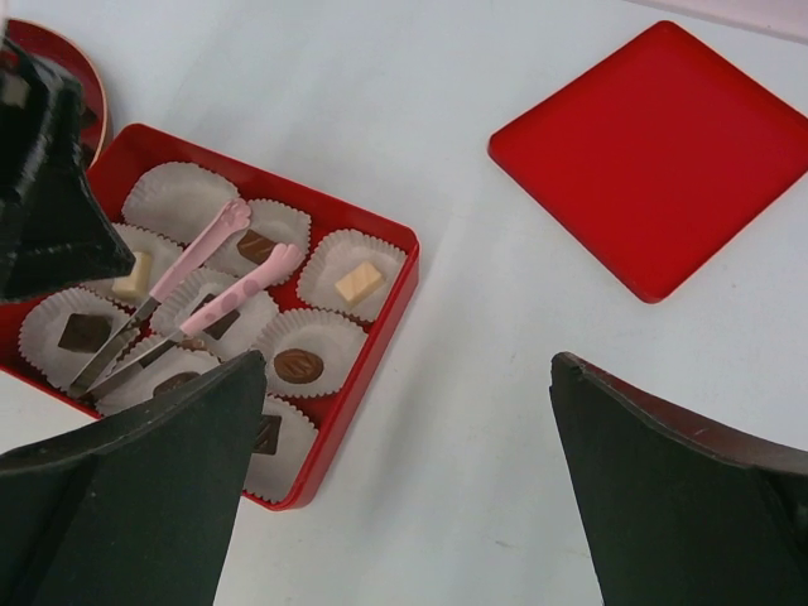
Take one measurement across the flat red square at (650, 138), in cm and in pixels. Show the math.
Real size ≈ 20.1 cm
Edges: (588, 69), (735, 234)
Apparent size = √((735 − 588)² + (234 − 69)²) = 221 px
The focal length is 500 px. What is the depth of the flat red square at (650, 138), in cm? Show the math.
Distance = focal length × real size / apparent size = 500 × 20.1 / 221 = 45.5 cm
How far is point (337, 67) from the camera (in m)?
0.471
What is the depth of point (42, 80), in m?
0.176
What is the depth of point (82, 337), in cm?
35.5
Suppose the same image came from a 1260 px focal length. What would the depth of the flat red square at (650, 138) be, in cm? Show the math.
Distance = focal length × real size / apparent size = 1260 × 20.1 / 221 = 114.6 cm
